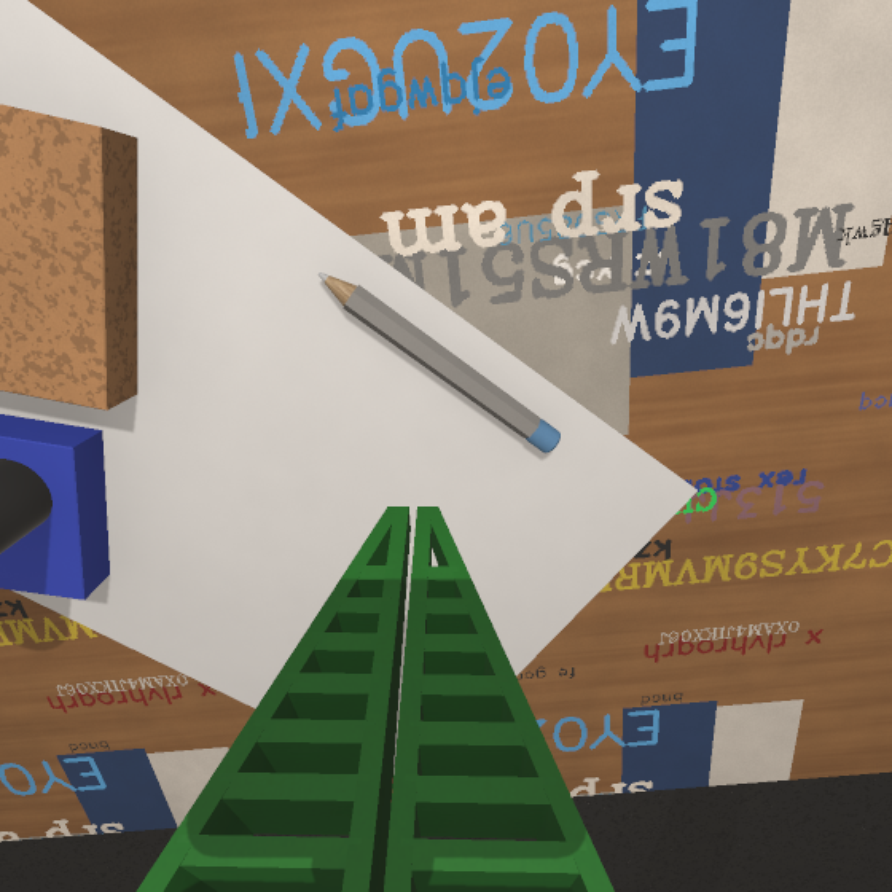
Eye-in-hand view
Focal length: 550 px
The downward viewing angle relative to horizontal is 68°.
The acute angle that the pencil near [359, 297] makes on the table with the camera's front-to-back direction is 53°.
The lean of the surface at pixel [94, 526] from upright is 0°.
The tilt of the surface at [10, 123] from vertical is 90°.
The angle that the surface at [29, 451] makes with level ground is 1°.
